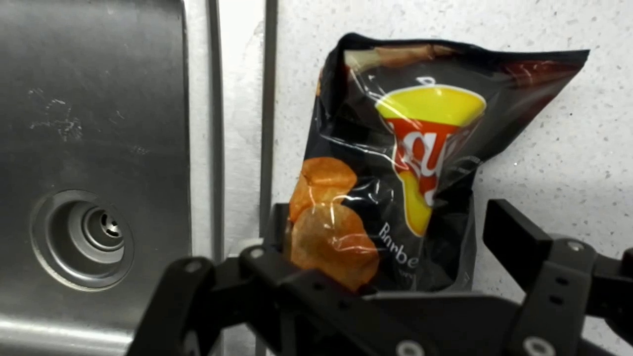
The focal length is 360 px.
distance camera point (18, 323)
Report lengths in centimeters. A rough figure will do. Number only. 39
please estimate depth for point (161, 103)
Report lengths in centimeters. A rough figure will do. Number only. 33
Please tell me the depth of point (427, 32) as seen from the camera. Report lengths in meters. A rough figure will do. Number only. 0.19
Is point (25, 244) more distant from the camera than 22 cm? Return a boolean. True
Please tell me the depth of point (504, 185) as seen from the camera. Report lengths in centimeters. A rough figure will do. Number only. 22
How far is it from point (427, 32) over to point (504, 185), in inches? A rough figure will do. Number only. 4
